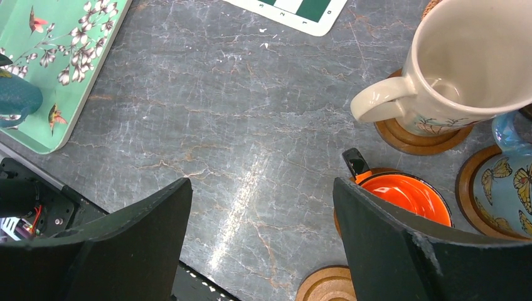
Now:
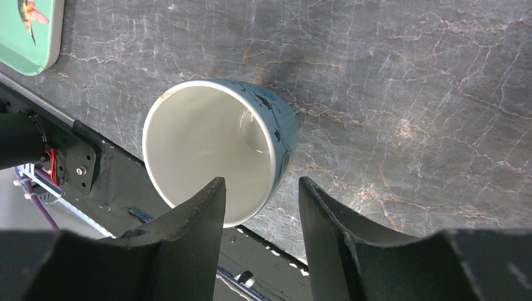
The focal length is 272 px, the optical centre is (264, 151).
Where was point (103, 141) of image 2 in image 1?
[81, 199]
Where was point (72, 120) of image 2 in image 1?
[62, 185]
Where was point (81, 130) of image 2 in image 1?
[67, 192]
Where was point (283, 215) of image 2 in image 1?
[199, 243]
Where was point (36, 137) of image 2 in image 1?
[31, 195]
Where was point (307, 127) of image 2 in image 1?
[214, 183]
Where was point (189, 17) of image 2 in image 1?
[154, 122]
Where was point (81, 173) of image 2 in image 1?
[58, 223]
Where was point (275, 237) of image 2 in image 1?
[193, 262]
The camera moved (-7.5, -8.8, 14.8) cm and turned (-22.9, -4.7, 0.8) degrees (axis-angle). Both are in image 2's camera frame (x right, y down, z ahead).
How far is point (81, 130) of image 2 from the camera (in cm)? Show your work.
In image 1: (67, 192)
Lens distortion: small
Corrected for the turn = (67, 192) rotated by (22.9, 4.7, -0.8) degrees = (96, 85)
Shift in y = 85 − 130 = -45 px
Pixels from centre = 85 − 151 = -66 px
Depth = (focal length × move down − pixels from centre × move ahead) ÷ shift = (272 × (-8.8) − (-66) × 14.8) ÷ (-45) = (-2393.6 − (-976.8)) ÷ (-45) = -1416.8 ÷ (-45) = 31.5 cm
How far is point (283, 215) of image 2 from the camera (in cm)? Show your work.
In image 1: (199, 243)
Lens distortion: small
Corrected for the turn = (199, 243) rotated by (22.9, 4.7, -0.8) degrees = (226, 131)
Shift in y = 131 − 215 = -84 px
Pixels from centre = 131 − 151 = -20 px
Depth = (focal length × move down − pixels from centre × move ahead) ÷ shift = (272 × (-8.8) − (-20) × 14.8) ÷ (-84) = (-2393.6 − (-296)) ÷ (-84) = -2097.6 ÷ (-84) = 25.0 cm
